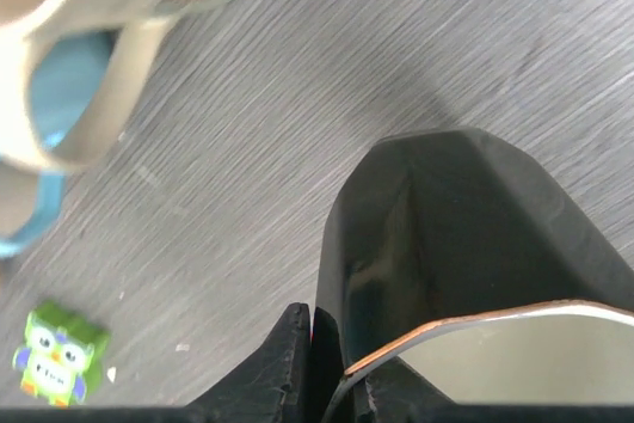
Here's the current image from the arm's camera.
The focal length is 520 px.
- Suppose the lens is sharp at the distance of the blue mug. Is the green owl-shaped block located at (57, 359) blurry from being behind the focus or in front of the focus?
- Behind the focus
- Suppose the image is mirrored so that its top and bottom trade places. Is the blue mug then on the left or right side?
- Left
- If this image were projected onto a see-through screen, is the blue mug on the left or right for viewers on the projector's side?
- Left
